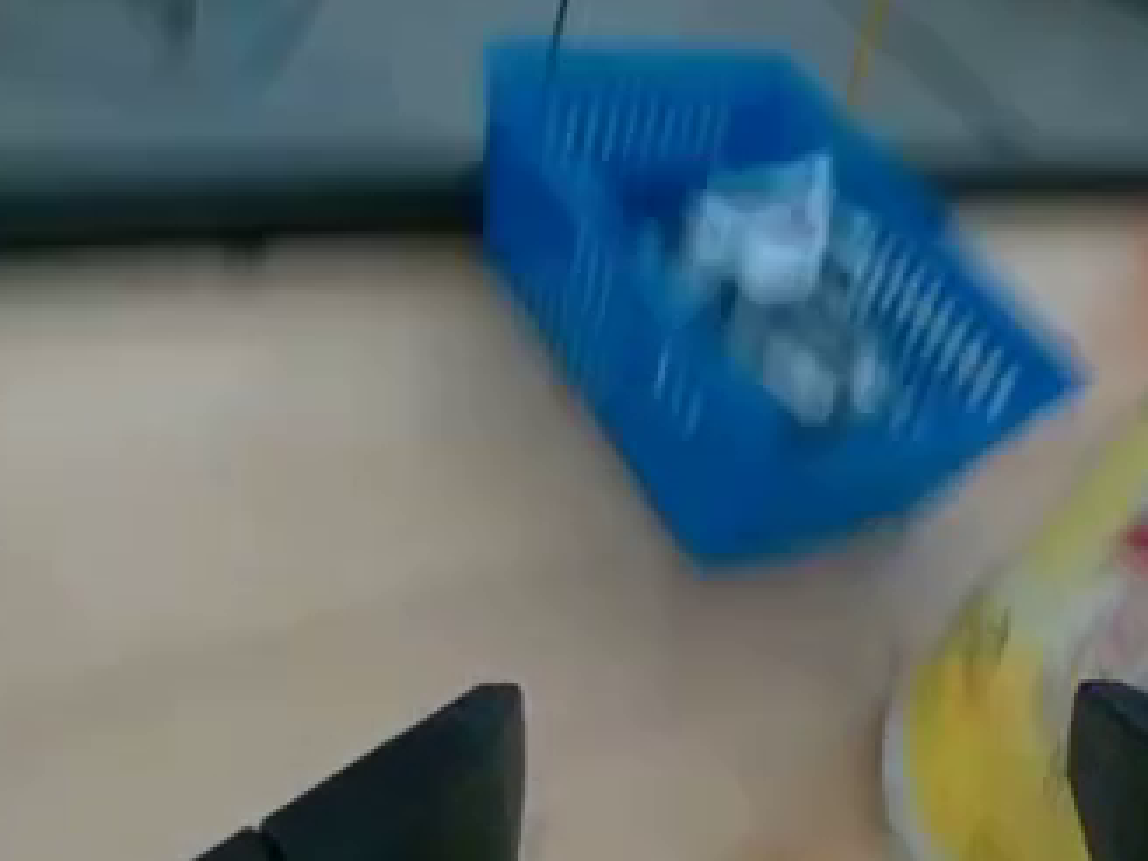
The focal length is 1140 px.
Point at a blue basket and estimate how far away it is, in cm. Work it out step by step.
Pixel: (621, 124)
Opposite edges: (568, 47), (912, 506)
Span in the image = sqrt((912 - 568)**2 + (506 - 47)**2) = 574 px
Actual span ~ 15.2 cm
Depth = focal length * actual span / span in the image = 1140 * 15.2 / 574 = 30.2 cm
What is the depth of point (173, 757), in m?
0.201
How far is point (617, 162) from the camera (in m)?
0.330
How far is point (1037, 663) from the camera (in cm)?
21.4
